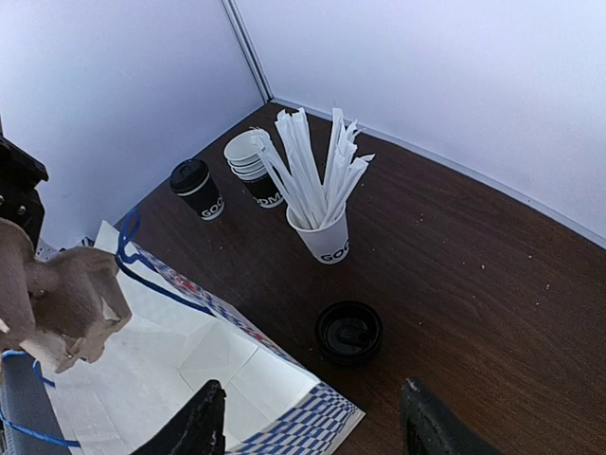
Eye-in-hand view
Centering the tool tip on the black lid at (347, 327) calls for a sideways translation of 2 inches to the right.
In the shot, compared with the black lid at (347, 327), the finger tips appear lower.
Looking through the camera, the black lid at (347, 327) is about 17 inches away.
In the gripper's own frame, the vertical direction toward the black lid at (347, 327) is down.
